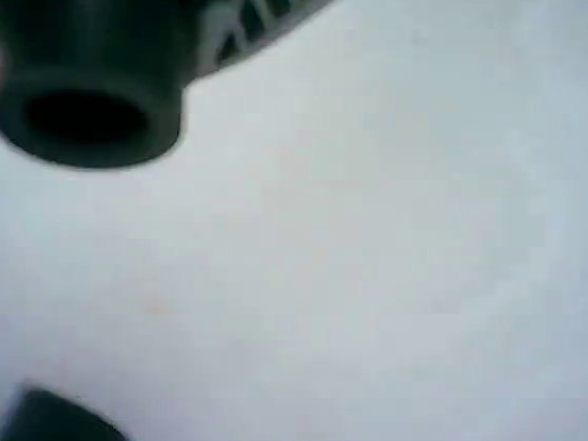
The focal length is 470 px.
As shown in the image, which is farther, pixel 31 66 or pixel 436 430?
pixel 436 430

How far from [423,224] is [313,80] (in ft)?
0.277

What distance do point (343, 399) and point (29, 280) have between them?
166 mm

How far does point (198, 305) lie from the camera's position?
22.8 cm

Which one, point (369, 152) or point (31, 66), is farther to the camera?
point (369, 152)

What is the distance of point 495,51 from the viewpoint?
7.86 inches

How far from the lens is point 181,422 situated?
0.251 m

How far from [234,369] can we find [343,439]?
75mm

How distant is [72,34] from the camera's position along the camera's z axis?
0.194 feet

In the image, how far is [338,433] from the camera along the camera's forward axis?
263mm

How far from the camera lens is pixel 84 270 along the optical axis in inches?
8.50

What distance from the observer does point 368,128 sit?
0.677 feet

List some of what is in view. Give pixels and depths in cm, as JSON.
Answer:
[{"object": "black sleeve", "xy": [85, 119], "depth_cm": 7.5}]

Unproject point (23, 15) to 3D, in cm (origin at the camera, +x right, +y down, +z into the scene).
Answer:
(-3.6, -2.7, 6.0)

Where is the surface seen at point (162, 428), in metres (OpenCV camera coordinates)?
(-0.069, 0.109, 0.251)

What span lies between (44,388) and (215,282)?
0.336 feet

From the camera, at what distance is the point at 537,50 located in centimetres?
20.2
